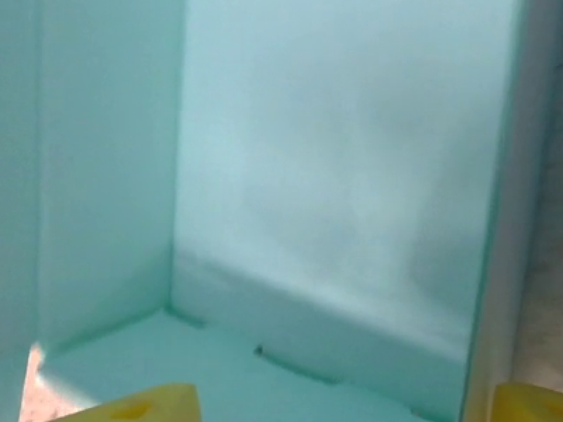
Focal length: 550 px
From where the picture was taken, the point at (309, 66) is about 5.0 in away.
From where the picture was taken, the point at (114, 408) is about 3.3 in away.
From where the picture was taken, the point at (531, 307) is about 4.1 in away.
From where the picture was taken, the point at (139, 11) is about 5.5 in away.
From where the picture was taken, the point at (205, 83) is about 5.9 in away.
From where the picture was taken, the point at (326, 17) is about 4.9 in away.
